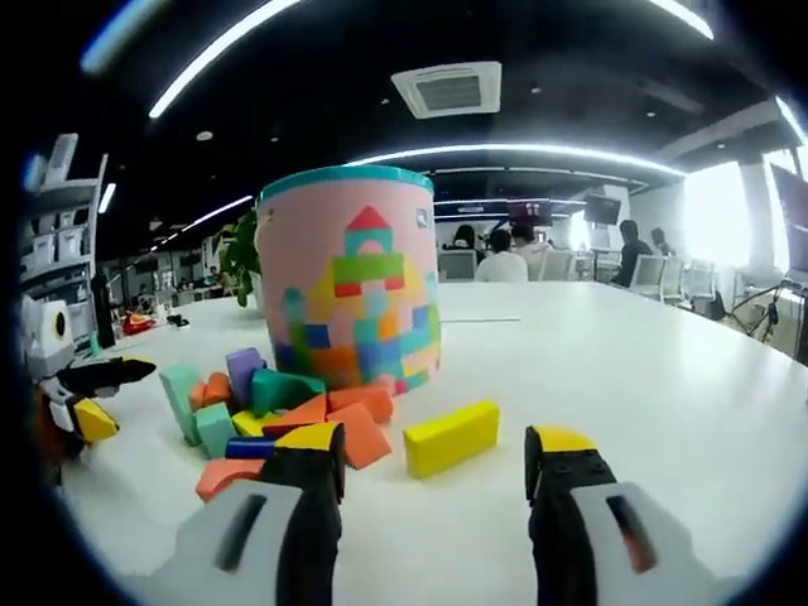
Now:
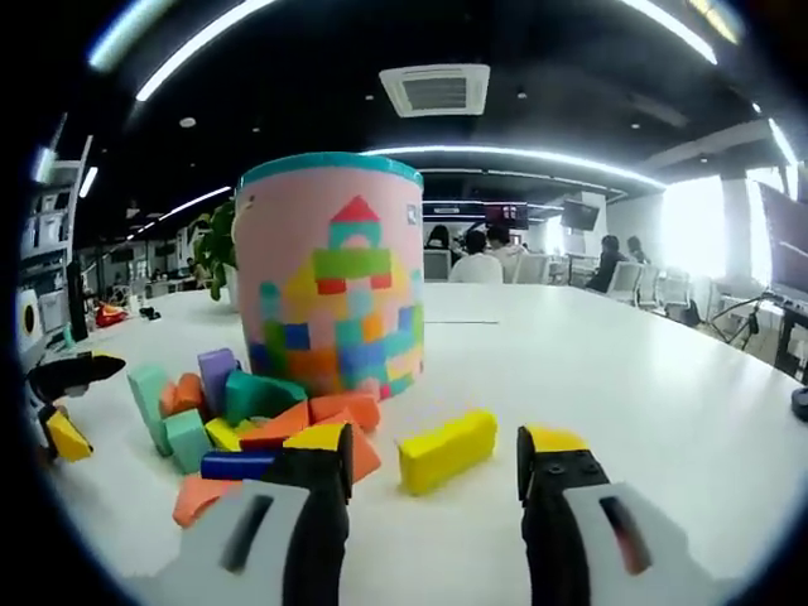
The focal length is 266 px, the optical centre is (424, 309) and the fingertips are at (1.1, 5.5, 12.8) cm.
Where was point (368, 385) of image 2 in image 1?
[383, 380]
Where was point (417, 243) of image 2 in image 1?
[429, 245]
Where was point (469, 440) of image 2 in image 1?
[473, 429]
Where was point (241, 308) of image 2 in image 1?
[266, 313]
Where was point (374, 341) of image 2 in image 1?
[389, 339]
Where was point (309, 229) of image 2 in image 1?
[327, 237]
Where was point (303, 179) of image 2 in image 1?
[318, 192]
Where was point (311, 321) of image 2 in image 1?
[330, 322]
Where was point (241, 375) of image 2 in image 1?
[267, 372]
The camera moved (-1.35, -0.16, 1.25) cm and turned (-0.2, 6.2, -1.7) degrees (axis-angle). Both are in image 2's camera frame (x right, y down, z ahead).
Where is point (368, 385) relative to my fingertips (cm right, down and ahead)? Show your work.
In image 1: (383, 380)
Lens distortion: too large to triangulate
Depth by eye ≈ 20.5 cm
Right of the camera ≈ -4.6 cm
Down from the camera ≈ 6.2 cm
From the fingertips = (right, down, depth) - fingertips = (-4.6, 6.2, 20.5) - (1.1, 5.5, 12.8) = (-5.7, 0.7, 7.7) cm
Would the fingertips close on that exact spot? no
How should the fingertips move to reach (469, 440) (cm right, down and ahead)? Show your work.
In image 1: (473, 429)
Lens distortion: small
Corrected for the turn = (473, 429) rotated by (0.2, -6.2, 1.7) degrees = (440, 427)
Parallax in x = 440 - 469 = -29 px
Pixels from centre = 440 - 424 = 16 px
Depth = (focal length × move right - pixels from centre × move ahead) / parallax = (266 × (-1.35) - 16 × 1.25) / (-29) = (-359.1 - 20) / (-29) = -379.1 / (-29) = 13.1 cm
Right of the camera ≈ 2.4 cm
Down from the camera ≈ 7.1 cm
From the fingertips = (right, down, depth) - fingertips = (2.4, 7.1, 13.1) - (1.1, 5.5, 12.8) = (1.3, 1.6, 0.3) cm
Would the fingertips close on that exact spot? maybe
